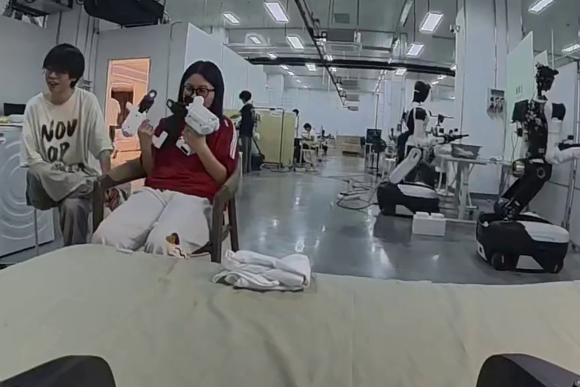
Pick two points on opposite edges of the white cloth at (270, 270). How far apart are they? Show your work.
Actual span ≈ 22.2 cm
Opposite edges: (223, 268), (311, 273)
Span in pixels = √((311 − 223)² + (273 − 268)²) = 88 px
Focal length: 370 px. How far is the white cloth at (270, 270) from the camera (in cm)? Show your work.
Depth = focal length × actual span ÷ span in pixels = 370 × 22.2 ÷ 88 = 93.3 cm
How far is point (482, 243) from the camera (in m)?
2.568
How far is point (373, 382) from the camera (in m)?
0.524
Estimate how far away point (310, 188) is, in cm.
578.9
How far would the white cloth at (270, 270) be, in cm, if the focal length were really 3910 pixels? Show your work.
Depth = focal length × actual span ÷ span in pixels = 3910 × 22.2 ÷ 88 = 986.4 cm
